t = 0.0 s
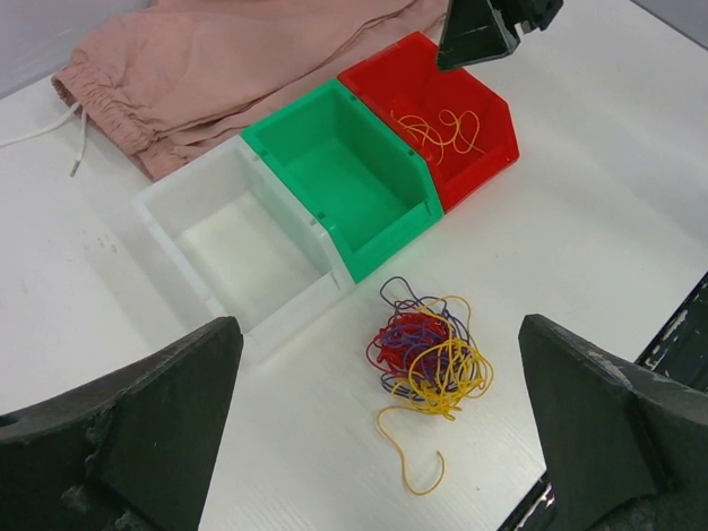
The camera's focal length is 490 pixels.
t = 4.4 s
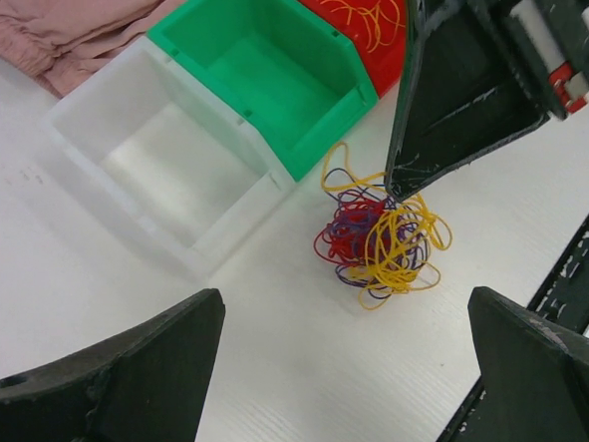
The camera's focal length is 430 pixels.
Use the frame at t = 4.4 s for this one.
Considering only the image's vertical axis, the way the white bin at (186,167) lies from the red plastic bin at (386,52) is down.
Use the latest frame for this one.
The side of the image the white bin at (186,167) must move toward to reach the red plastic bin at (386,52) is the right.
